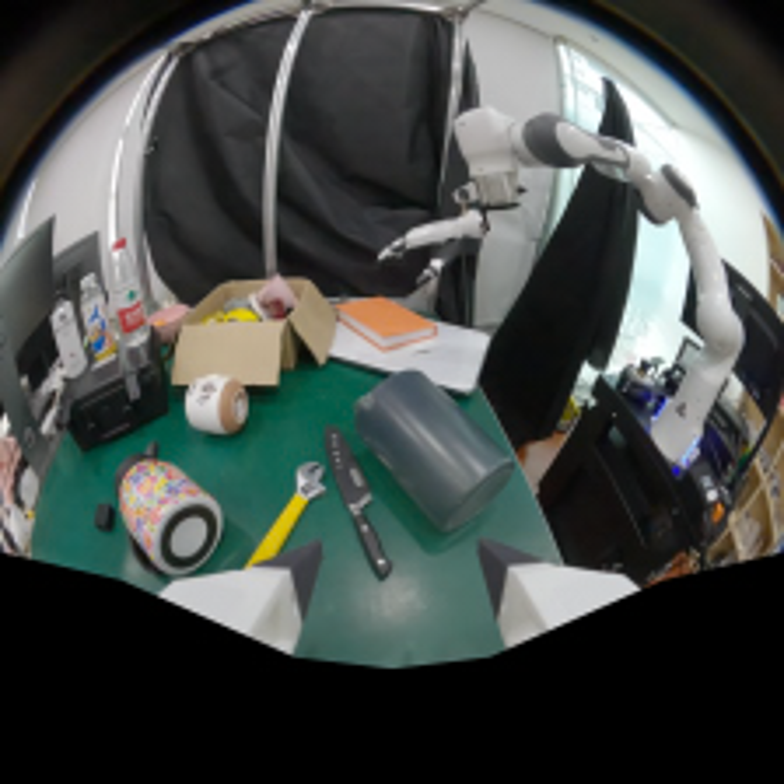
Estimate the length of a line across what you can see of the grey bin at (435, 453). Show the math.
Actual size ≈ 11.1 cm
Opposite edges: (397, 478), (464, 412)
Apparent size = √((464 − 397)² + (478 − 412)²) = 94 px
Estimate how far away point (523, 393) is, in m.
1.32
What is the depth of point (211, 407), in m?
0.40
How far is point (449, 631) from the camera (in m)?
0.26
